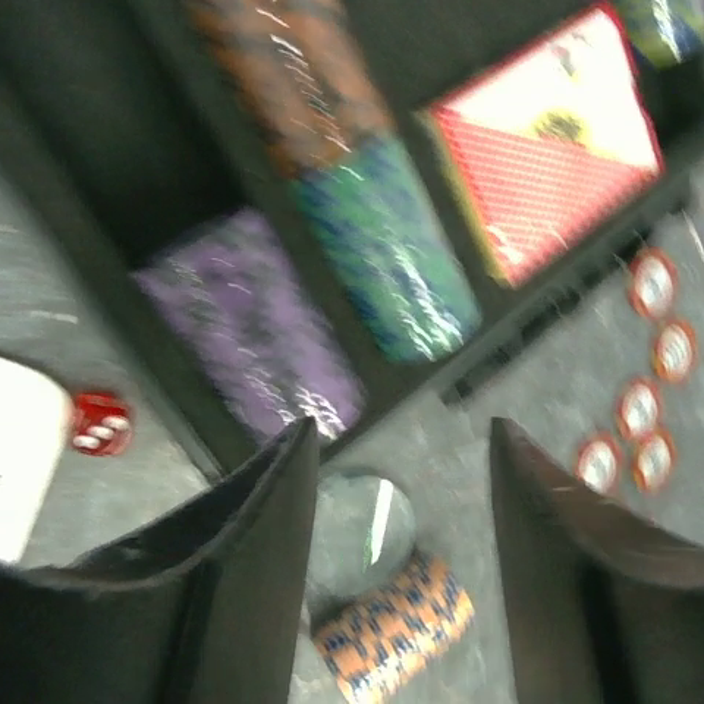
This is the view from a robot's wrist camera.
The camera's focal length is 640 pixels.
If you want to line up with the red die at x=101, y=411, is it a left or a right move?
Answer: left
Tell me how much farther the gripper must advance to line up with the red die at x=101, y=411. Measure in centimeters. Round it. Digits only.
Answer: 5
